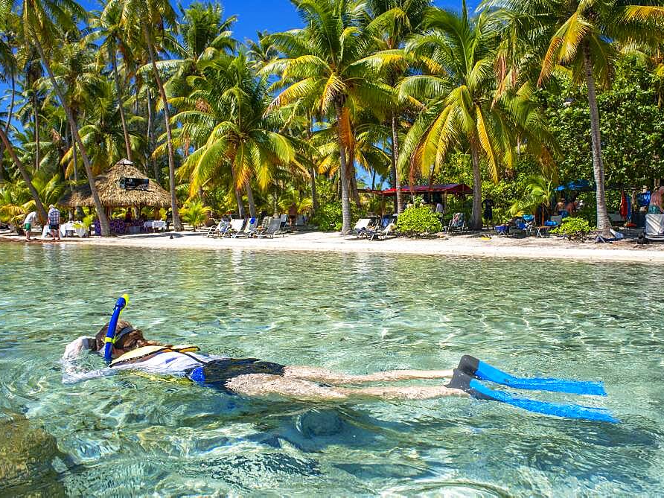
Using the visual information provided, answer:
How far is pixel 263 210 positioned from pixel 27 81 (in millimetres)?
20353

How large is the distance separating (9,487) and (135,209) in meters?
31.6

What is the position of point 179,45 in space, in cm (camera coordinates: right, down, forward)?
(-1036, -1383, 3564)

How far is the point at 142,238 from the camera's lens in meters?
25.2

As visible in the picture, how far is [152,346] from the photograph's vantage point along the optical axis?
15.1 ft

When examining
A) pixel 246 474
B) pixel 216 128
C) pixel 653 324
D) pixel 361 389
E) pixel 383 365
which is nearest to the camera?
pixel 246 474

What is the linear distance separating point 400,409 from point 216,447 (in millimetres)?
1376

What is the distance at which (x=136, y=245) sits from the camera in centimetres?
2222

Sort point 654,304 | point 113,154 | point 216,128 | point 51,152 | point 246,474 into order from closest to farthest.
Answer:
point 246,474, point 654,304, point 216,128, point 113,154, point 51,152

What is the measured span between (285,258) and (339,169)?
18.3 metres

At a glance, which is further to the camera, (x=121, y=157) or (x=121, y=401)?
(x=121, y=157)

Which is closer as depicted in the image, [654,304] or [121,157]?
[654,304]

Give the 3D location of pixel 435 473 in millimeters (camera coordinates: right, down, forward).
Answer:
(599, 1305, 3013)

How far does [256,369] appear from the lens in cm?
423

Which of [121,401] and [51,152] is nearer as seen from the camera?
[121,401]

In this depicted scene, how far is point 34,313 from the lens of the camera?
7.77m

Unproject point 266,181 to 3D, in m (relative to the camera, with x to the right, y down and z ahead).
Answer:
(-3.03, -3.12, 24.01)

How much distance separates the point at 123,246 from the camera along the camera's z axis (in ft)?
72.4

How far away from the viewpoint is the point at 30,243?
2373 cm

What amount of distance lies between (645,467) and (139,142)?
4166 centimetres

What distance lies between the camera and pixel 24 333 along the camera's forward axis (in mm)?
6581

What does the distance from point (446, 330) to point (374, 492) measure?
3733 mm

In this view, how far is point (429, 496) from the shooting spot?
2.78 meters
